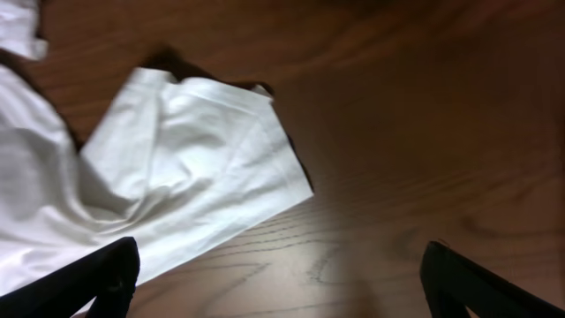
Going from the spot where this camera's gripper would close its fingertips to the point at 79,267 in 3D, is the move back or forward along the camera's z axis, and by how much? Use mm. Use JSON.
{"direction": "back", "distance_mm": 24}

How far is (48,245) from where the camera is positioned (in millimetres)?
275

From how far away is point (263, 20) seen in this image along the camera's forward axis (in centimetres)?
26.3

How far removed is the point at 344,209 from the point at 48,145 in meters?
0.312

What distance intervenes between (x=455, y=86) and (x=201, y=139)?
0.808ft

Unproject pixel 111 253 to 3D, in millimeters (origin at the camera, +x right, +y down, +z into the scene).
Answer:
(-48, 27, 81)

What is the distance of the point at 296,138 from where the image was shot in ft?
0.933

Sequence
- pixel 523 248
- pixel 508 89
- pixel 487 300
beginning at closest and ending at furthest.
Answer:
pixel 487 300, pixel 508 89, pixel 523 248

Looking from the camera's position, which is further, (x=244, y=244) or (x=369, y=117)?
(x=244, y=244)

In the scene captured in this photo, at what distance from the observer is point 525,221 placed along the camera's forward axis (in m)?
0.294

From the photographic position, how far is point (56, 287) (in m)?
0.063

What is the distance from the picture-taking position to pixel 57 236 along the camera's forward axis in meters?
0.261

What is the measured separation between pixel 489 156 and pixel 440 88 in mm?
86

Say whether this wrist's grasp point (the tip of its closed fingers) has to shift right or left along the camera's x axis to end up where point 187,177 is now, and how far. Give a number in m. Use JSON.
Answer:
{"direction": "left", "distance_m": 0.091}

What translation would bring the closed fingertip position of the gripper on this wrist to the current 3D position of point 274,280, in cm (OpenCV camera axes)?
(-0.5, 10.1, 22.2)

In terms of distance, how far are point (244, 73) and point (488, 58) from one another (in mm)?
229

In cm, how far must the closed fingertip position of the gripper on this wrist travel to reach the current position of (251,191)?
19.9

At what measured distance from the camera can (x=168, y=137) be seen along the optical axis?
27.2 cm

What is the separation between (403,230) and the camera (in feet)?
0.987

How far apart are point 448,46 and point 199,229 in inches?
11.92

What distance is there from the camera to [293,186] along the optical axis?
28.9 cm

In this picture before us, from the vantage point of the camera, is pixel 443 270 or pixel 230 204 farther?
pixel 230 204

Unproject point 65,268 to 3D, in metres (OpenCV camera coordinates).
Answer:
(-0.053, 0.027, 0.070)

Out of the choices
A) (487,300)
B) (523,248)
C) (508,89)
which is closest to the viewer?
(487,300)

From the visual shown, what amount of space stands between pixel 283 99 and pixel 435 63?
146 mm

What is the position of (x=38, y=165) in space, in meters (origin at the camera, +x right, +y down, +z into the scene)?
(-0.238, 0.008, 0.279)

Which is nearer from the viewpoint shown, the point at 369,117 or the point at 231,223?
the point at 369,117
